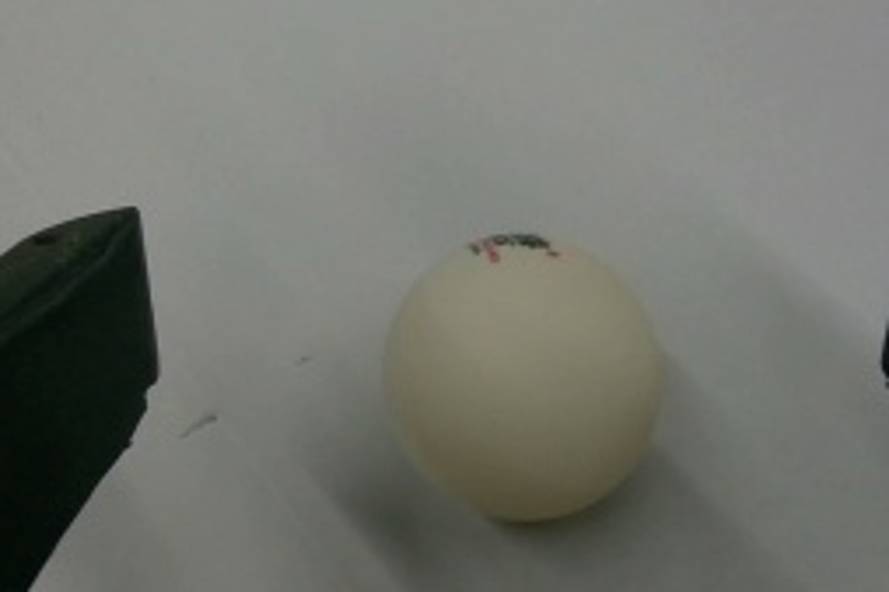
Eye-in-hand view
Input: Judging by the image, how wide do you think the white ball is (centimetres)?
Output: 3.6cm
Input: Camera-to-white ball range (centimetres)?
Output: 9.2cm
